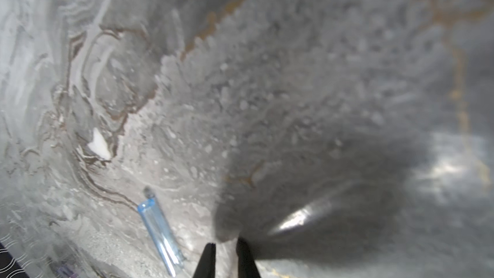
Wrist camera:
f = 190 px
gripper lateral delta to the loose blue cap = left by 42 mm
depth to the loose blue cap = 117 mm
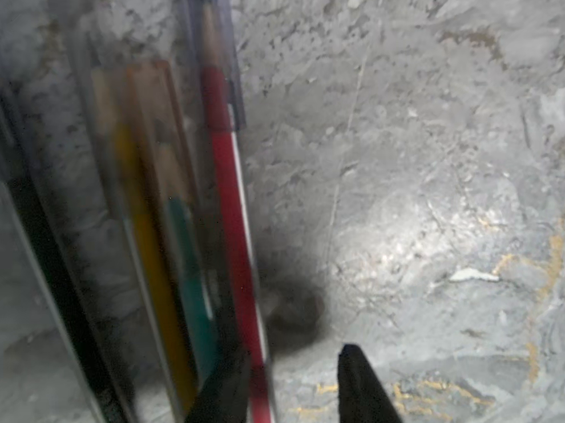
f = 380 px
gripper lateral delta to the red pencil at column 231, row 217 = left by 16 mm
depth to the red pencil at column 231, row 217 = 94 mm
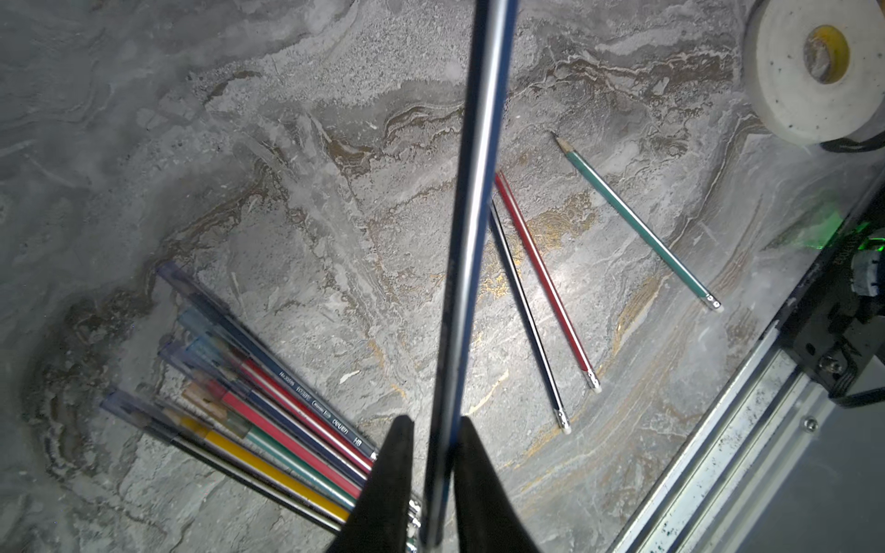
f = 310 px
gripper lateral delta to the translucent cover at column 191, row 291 = left by 156 mm
depth to the translucent cover at column 191, row 291 = 198 mm
